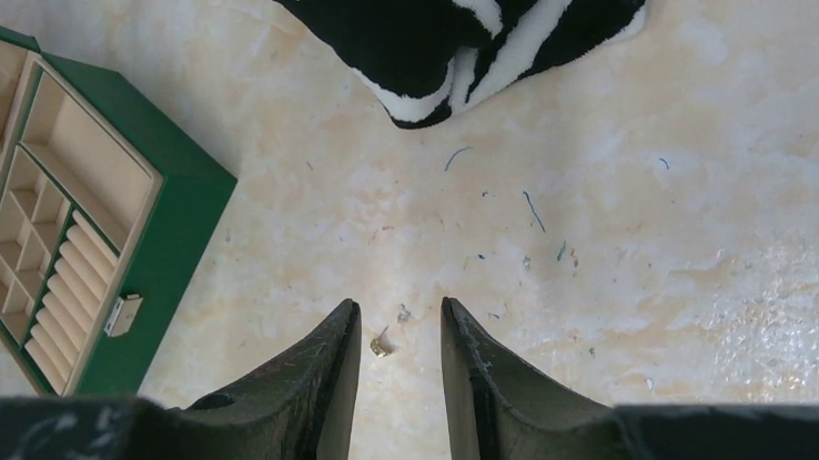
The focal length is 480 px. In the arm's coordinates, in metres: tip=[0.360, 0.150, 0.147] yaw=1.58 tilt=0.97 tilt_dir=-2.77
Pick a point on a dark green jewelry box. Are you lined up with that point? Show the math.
Dark green jewelry box: at (81, 216)
Where the gripper would land if lowered straight down: (511, 283)
Gap right in the image ≈ -0.299 m
Gap up in the image ≈ 0.041 m
Image right, in the arm's axes = (cos(yaw), sin(yaw)) = (cos(1.58), sin(1.58)) = (-0.009, 1.000)
Image up, in the arm's axes = (-sin(yaw), cos(yaw)) = (-1.000, -0.009)
Move = gap right × image right + gap up × image up = -0.299 × (-0.009, 1.000) + 0.041 × (-1.000, -0.009) = (-0.038, -0.299) m
New position = tip + move = (0.360, 0.150) + (-0.038, -0.299) = (0.322, -0.149) m
Length of the move = √((-0.038)² + (-0.299)²) = 0.301 m
Lined up (within 0.02 m)? 0.301 ≥ 0.02, so no
